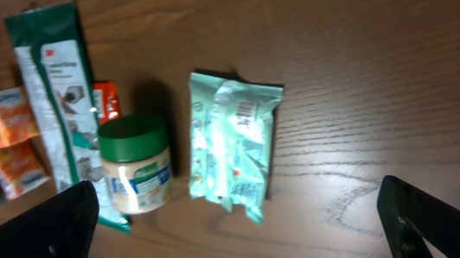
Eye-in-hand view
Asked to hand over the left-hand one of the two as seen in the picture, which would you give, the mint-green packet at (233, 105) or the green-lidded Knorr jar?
the green-lidded Knorr jar
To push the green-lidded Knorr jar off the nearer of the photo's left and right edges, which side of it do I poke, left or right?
right
